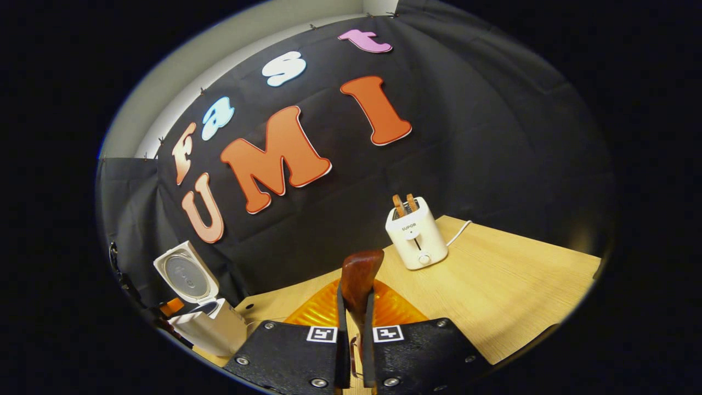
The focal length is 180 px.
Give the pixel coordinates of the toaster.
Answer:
[415, 233]

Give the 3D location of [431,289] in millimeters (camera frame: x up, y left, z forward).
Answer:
(-222, -175, 321)

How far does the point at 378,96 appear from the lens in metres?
0.51

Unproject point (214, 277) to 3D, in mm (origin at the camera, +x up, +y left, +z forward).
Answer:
(-288, 465, 400)

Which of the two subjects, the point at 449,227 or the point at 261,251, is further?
the point at 261,251

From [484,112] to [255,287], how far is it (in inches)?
51.76

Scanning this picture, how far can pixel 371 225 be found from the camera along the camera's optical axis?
0.61 meters

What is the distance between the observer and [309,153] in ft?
1.78

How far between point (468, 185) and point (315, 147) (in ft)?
1.88

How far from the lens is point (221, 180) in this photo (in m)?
0.56

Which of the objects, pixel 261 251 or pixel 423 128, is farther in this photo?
pixel 261 251

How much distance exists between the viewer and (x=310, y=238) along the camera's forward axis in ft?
2.03

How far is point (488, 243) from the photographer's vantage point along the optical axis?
0.34m

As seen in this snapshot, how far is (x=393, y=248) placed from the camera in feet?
1.99

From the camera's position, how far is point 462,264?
33.9 centimetres

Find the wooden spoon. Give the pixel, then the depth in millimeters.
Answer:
(362, 269), 100 millimeters

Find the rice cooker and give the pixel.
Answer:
[210,324]

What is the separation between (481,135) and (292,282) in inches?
40.31

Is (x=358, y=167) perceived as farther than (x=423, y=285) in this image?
Yes

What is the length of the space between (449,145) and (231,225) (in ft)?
3.03
